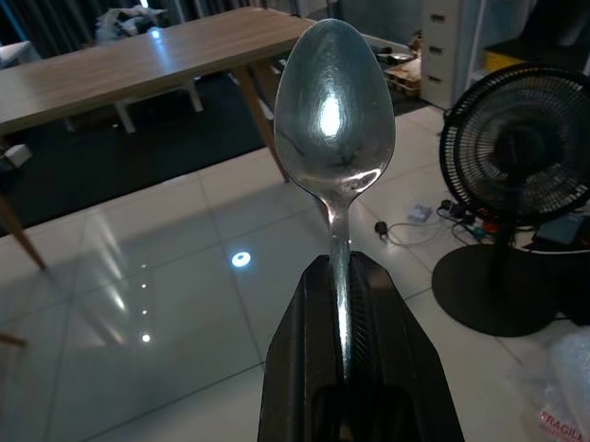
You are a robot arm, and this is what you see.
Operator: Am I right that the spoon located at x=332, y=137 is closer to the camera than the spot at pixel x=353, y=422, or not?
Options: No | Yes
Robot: No
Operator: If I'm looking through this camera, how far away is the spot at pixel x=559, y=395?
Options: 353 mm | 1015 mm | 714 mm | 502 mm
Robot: 714 mm
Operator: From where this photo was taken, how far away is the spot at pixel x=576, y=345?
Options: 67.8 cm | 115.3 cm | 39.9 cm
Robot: 67.8 cm
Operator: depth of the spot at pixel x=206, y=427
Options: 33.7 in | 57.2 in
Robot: 33.7 in
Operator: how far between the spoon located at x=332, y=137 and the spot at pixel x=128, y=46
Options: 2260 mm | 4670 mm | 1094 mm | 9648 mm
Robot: 1094 mm
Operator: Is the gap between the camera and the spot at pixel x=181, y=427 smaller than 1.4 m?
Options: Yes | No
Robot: Yes
